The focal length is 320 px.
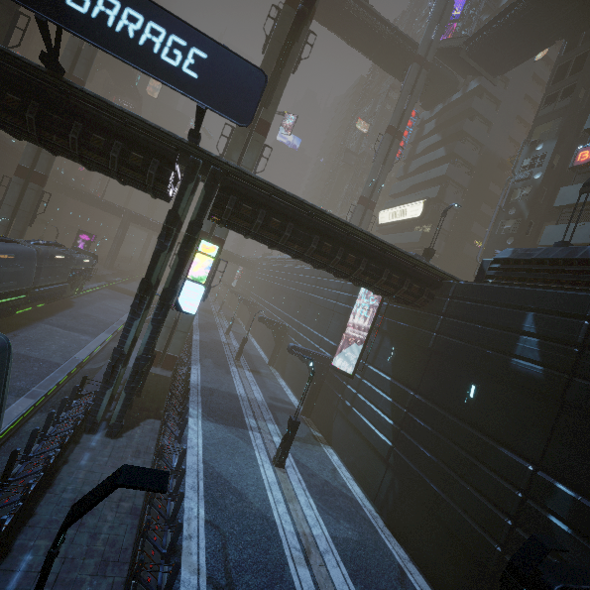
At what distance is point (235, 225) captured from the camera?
14025 mm

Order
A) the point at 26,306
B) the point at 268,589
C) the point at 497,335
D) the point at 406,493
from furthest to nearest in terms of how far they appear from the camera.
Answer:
the point at 26,306 → the point at 406,493 → the point at 497,335 → the point at 268,589

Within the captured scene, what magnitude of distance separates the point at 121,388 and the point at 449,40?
157 feet

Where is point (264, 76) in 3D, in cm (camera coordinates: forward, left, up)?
(1076, 104, 739)

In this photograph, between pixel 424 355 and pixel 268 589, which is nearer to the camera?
pixel 268 589

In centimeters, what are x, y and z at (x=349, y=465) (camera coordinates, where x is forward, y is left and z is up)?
(1849, -319, -996)

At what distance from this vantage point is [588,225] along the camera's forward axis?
2028cm

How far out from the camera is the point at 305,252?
14.7 m

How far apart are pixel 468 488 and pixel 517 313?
6.87 metres

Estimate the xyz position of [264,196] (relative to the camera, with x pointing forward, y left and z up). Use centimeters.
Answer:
(1333, 129, 412)

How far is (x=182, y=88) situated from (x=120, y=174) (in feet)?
14.7

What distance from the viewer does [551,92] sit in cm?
2847

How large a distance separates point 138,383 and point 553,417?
15300 mm

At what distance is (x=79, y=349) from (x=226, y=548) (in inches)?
764

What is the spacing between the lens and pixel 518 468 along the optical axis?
10496 mm

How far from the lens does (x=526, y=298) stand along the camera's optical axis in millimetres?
12288

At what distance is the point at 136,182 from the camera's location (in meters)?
12.8

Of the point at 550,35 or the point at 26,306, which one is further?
the point at 550,35

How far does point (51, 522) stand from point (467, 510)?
13.4 m

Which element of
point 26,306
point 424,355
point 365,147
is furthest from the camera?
point 365,147

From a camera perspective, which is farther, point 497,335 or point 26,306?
point 26,306

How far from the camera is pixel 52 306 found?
30.4m

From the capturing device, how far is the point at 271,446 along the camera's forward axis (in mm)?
17609
